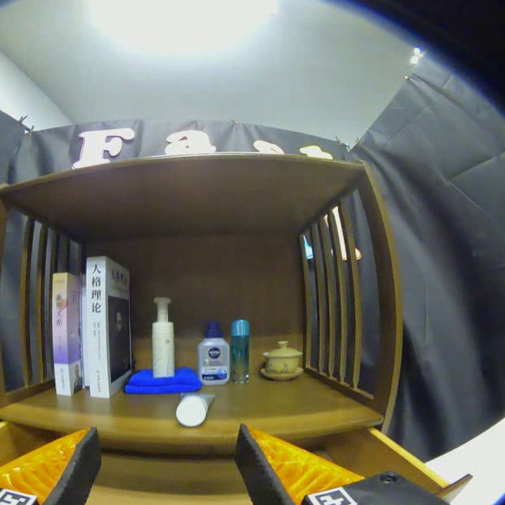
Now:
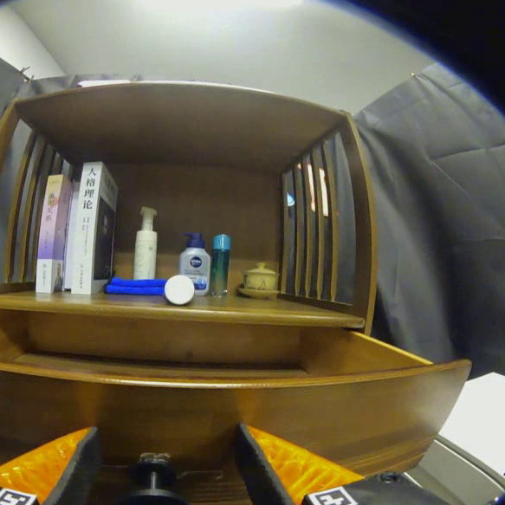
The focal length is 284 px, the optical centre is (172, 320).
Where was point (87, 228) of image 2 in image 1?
[99, 333]
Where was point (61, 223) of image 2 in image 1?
[73, 324]
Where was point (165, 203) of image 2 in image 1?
[180, 282]
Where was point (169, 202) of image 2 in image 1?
[183, 279]
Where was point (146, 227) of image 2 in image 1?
[162, 318]
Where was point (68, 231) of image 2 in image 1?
[82, 332]
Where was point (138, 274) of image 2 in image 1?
[157, 368]
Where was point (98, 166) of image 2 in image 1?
[102, 262]
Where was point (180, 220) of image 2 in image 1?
[196, 296]
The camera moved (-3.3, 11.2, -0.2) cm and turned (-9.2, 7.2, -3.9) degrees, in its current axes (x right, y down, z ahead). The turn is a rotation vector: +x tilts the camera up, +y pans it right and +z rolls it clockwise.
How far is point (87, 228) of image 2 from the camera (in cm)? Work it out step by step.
Match in image 1: (99, 333)
Lens distortion: too large to triangulate
Estimated depth ≈ 42.5 cm
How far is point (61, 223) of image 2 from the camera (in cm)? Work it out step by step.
Match in image 1: (73, 324)
Lens distortion: too large to triangulate
Estimated depth ≈ 43.4 cm
